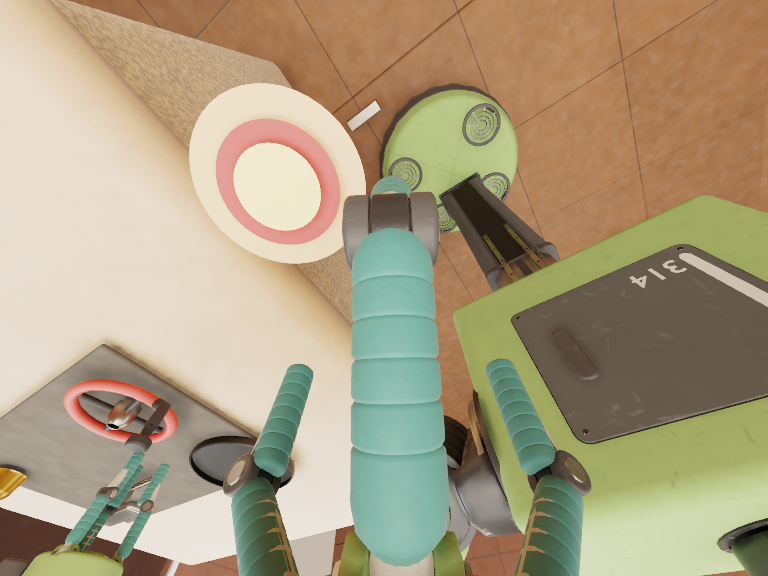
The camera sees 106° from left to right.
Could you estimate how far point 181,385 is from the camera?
0.48 m

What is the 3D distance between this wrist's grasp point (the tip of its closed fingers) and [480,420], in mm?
154

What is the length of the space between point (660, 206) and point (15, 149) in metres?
2.12

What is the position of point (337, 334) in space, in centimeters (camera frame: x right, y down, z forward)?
(-7.1, 7.1, 44.1)

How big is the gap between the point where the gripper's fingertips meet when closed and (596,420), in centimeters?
16.6

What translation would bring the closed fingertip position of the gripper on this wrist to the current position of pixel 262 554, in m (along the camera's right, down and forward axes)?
(-0.039, 0.056, -0.053)

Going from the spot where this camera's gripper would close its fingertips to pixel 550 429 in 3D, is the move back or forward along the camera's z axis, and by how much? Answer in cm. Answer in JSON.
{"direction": "forward", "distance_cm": 7.4}

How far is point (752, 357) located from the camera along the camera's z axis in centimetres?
17.2

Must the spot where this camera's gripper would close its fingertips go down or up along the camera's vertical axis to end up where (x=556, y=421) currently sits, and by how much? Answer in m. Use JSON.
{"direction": "down", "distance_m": 0.079}

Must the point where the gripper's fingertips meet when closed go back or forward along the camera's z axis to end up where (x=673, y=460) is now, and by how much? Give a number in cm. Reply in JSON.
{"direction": "forward", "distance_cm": 2.9}

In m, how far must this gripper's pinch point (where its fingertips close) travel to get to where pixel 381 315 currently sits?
0.09

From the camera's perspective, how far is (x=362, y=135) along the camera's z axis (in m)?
1.29

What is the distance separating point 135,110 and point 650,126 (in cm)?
179.3

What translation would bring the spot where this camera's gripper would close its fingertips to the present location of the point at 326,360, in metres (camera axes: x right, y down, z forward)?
(-0.094, 0.095, 0.313)

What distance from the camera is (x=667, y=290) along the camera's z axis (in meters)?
0.23

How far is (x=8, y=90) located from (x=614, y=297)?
1.842ft

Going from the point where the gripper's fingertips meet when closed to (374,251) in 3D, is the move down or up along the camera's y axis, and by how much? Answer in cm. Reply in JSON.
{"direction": "up", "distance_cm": 2.2}

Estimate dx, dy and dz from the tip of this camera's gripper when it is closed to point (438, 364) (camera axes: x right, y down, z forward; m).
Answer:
(0.002, -0.005, -0.089)

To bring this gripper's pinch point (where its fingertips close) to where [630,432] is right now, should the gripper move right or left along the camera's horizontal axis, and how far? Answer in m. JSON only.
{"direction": "right", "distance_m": 0.147}

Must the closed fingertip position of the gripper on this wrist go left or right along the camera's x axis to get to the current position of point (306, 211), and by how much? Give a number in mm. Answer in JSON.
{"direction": "left", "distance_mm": 77}
